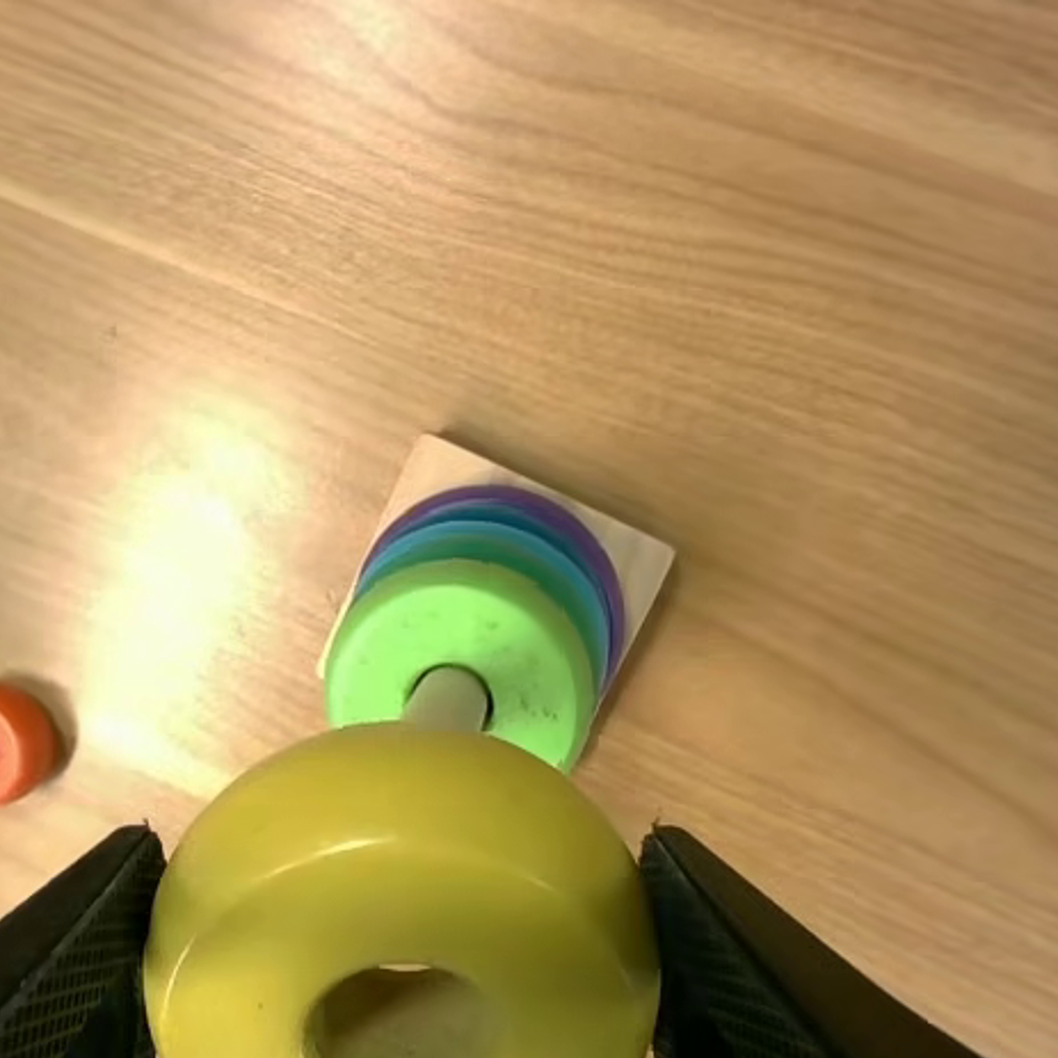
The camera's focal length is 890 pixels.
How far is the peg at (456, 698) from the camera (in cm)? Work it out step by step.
Real size: about 1.5 cm
Opposite edges: (409, 696), (491, 700)
Size in the image = sqrt((491 - 409)^2 + (700 - 696)^2) = 82 px
Depth = focal length * real size / size in the image = 890 * 1.5 / 82 = 16.3 cm
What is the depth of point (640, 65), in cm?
25.9
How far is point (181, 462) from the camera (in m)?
0.30
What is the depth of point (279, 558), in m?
0.30
